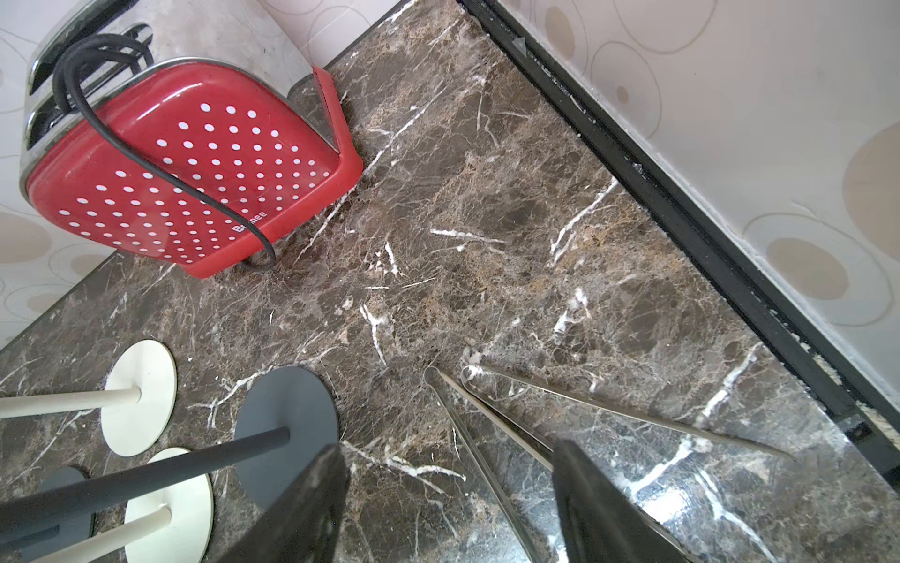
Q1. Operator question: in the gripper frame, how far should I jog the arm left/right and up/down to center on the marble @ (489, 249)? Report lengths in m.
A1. It's 0.040 m right and 0.032 m down in the gripper's frame.

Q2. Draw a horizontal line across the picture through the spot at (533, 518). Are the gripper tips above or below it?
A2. The gripper tips appear above the spot at (533, 518) in the picture.

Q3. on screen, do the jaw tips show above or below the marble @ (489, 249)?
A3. In the frame, the jaw tips are below the marble @ (489, 249).

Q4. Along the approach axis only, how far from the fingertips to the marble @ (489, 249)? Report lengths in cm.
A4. It's 24.4 cm.

